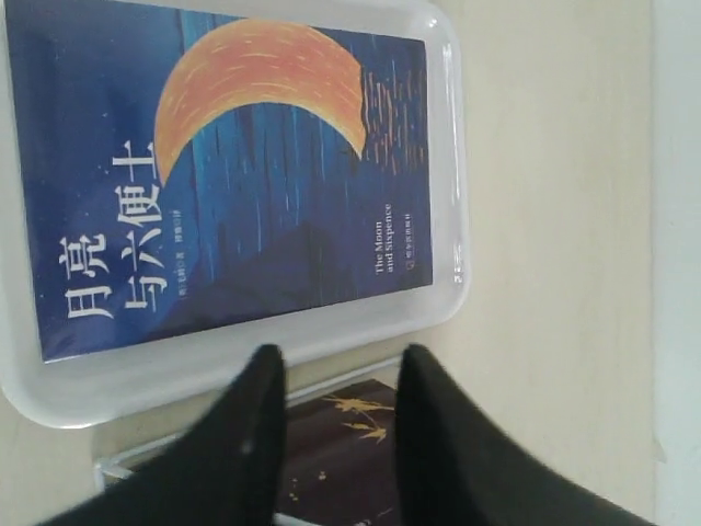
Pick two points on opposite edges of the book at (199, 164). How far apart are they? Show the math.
Physical size ≈ 22.0 cm
Opposite edges: (22, 181), (427, 143)
Size in the image = √((427 − 22)² + (181 − 143)²) = 407 px
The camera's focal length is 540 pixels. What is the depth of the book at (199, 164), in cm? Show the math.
Distance = focal length × physical size ÷ size in the image = 540 × 22.0 ÷ 407 = 29.2 cm
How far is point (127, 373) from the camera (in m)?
0.25
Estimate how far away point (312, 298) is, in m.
0.30
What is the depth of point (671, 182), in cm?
47.9
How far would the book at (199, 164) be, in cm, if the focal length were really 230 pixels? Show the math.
Distance = focal length × physical size ÷ size in the image = 230 × 22.0 ÷ 407 = 12.4 cm
